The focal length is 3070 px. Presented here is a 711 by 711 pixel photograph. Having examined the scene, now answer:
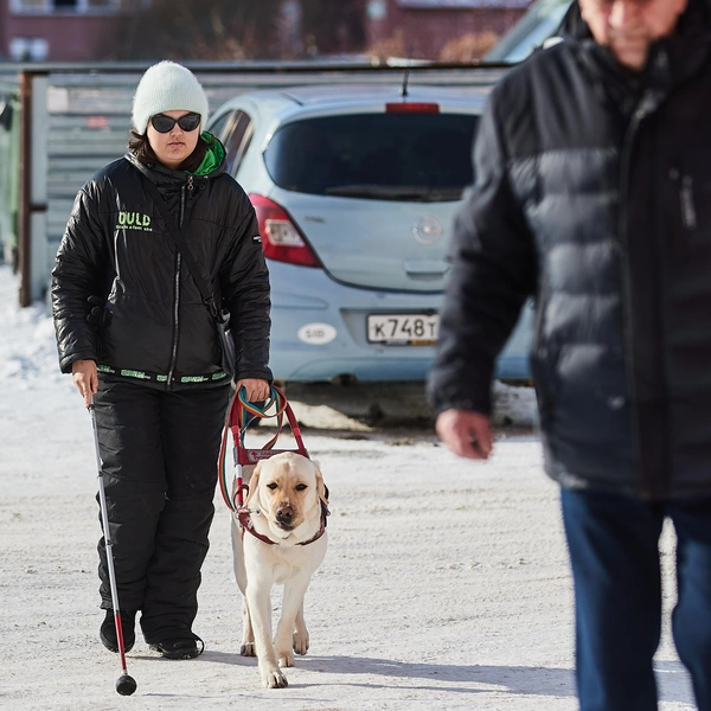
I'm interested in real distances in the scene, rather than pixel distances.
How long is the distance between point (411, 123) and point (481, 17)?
4801 cm

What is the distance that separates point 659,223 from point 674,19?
1.52 ft

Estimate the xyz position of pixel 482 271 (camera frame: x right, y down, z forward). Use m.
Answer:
(0.25, -0.17, 6.10)

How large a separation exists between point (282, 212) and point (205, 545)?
5.96 m

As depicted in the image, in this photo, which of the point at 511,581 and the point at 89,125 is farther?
the point at 89,125

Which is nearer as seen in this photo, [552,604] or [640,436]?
[640,436]

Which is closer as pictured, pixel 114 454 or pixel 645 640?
pixel 645 640

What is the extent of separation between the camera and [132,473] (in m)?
9.80

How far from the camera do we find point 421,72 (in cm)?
2645

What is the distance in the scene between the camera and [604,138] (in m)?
5.74

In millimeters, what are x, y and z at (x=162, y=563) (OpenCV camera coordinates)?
(-629, 679, 10039)

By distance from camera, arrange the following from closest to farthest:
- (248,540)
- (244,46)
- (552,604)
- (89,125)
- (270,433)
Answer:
(248,540), (552,604), (270,433), (89,125), (244,46)

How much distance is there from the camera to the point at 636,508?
588 cm

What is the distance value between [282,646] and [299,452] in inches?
24.1

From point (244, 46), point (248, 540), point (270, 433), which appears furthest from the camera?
point (244, 46)

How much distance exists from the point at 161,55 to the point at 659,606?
72.0 meters

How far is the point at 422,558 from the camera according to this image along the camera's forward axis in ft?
41.0

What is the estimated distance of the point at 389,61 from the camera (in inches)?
1651

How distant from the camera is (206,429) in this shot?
999cm

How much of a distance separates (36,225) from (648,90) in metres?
19.7

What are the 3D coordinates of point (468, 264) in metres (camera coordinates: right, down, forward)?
(0.22, -0.18, 6.10)

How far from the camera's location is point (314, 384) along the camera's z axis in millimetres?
19828

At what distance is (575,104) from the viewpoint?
5.85m
